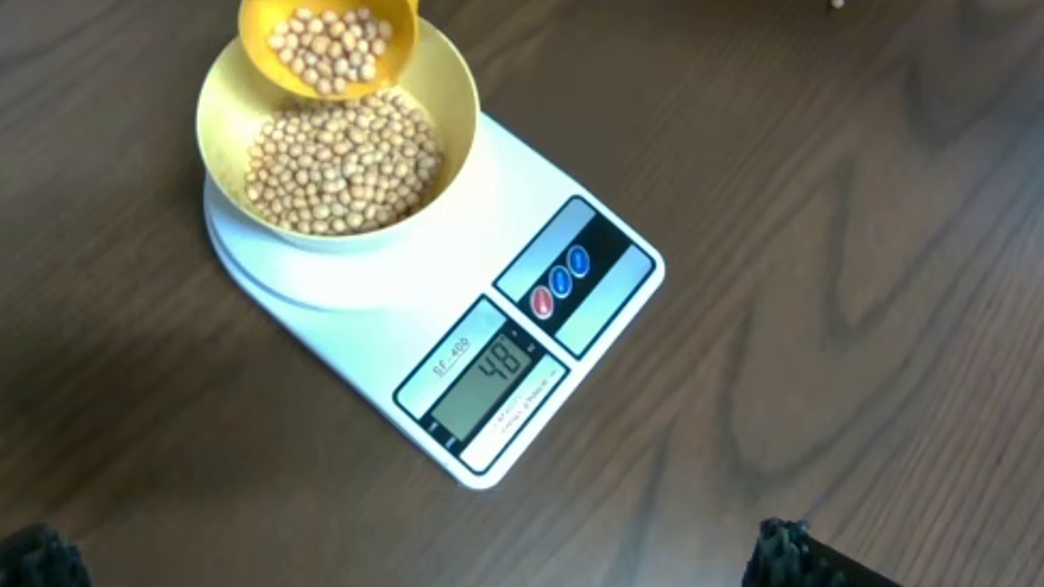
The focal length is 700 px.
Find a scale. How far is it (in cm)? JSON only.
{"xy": [464, 322], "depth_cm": 32.8}
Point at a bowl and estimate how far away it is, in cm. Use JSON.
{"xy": [239, 97], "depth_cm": 31.4}
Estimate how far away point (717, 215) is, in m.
0.373
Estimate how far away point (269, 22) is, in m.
0.257
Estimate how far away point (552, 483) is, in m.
0.325
